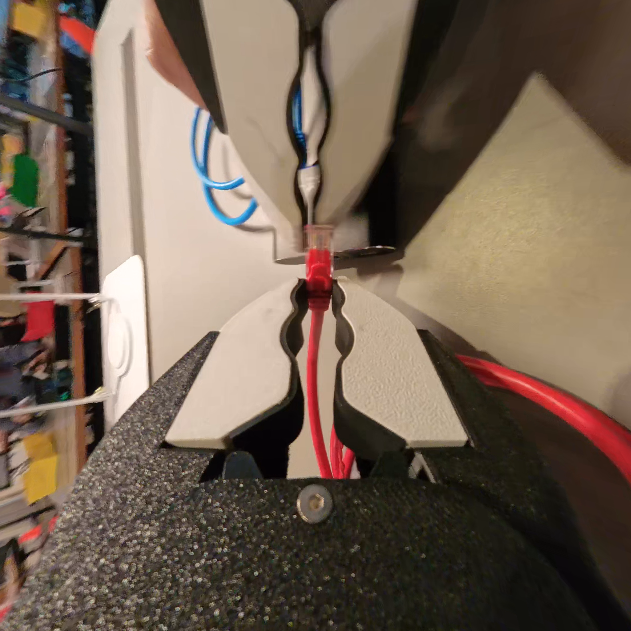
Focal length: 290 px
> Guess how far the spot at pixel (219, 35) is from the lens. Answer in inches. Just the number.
3.3
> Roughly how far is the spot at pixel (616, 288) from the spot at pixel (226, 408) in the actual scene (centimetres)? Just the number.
13.7
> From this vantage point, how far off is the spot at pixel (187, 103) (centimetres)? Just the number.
30.4
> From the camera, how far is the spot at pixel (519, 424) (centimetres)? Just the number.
12.4
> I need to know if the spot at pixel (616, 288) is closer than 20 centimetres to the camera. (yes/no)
yes
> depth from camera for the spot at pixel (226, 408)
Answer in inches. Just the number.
2.8
